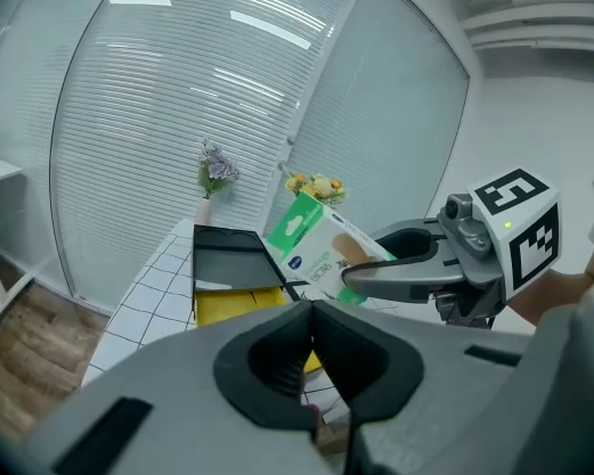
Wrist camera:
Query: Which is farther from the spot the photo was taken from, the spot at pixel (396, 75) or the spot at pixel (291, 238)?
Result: the spot at pixel (396, 75)
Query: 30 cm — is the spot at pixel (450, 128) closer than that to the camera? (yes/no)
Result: no
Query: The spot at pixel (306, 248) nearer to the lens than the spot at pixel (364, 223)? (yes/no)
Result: yes
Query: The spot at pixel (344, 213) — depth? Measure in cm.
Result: 86.1 cm
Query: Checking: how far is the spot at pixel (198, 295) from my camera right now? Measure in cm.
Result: 35.2 cm
